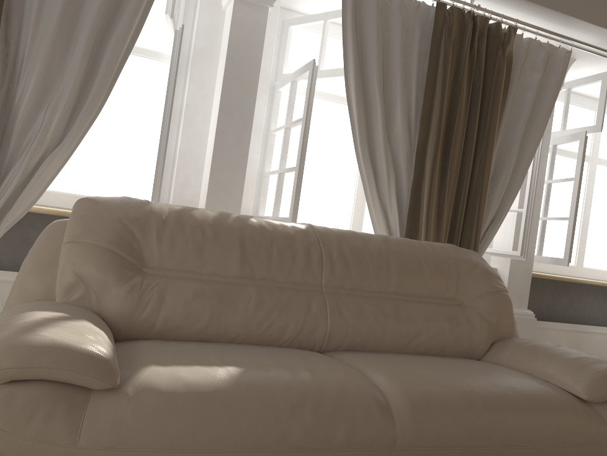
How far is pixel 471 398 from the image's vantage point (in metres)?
1.60

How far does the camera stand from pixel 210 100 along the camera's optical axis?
335 cm

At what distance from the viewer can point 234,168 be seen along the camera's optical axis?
120 inches

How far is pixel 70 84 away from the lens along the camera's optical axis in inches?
94.4

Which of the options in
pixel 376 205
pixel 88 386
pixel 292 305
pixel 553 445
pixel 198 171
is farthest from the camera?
pixel 198 171

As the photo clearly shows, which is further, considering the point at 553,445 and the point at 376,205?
the point at 376,205

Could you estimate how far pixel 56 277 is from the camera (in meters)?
1.77

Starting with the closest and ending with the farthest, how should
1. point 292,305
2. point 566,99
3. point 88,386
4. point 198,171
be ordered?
point 88,386
point 292,305
point 198,171
point 566,99

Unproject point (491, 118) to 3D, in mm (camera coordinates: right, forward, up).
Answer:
(1060, 3099, 613)

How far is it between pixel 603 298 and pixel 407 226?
257cm

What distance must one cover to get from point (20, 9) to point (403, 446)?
7.53 feet

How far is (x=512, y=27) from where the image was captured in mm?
3157

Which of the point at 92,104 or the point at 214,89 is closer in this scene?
the point at 92,104

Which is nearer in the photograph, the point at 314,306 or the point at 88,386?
the point at 88,386

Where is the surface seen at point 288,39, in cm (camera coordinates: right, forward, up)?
(-10, 358, 123)

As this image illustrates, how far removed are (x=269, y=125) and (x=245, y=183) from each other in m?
0.45

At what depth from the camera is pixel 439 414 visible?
1522 millimetres

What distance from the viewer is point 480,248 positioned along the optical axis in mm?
3227

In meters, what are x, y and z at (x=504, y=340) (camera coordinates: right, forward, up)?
(0.82, 2.24, -0.46)

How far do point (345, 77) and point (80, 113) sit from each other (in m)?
1.32

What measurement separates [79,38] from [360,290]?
1641 mm

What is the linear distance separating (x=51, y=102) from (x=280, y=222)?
45.3 inches

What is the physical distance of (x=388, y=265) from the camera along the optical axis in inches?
85.3
